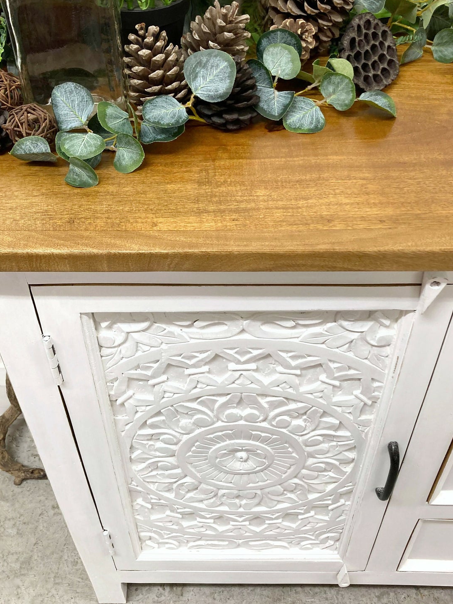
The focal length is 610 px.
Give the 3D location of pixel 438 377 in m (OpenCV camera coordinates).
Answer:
(0.23, 0.08, 0.69)

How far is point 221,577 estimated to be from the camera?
1.03m

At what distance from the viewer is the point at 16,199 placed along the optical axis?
568 mm

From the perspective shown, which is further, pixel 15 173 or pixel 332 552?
pixel 332 552

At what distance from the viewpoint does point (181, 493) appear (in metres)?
0.86

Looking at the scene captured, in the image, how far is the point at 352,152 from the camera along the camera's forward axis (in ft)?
2.03

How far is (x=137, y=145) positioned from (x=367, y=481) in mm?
533

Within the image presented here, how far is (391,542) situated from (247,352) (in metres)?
0.46

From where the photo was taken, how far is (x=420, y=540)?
37.5 inches

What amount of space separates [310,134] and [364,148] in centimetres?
6

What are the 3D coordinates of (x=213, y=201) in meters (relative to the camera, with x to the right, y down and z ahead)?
(-0.01, -0.09, 0.57)

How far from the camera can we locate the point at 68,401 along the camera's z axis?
705 mm

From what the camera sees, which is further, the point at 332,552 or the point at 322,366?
the point at 332,552

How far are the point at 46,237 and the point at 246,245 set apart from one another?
176 mm

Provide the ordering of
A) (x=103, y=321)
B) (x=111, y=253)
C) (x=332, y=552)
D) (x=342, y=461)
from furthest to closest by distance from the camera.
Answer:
(x=332, y=552)
(x=342, y=461)
(x=103, y=321)
(x=111, y=253)

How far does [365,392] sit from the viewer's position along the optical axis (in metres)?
0.71

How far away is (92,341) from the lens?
65cm

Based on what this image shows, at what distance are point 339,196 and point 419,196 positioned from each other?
7 centimetres

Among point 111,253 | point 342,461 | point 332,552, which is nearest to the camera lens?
point 111,253

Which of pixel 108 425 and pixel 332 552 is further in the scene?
pixel 332 552

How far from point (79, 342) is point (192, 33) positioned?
339 mm

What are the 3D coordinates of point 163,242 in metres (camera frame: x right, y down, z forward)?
(-0.05, -0.05, 0.53)

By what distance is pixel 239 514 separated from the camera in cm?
89
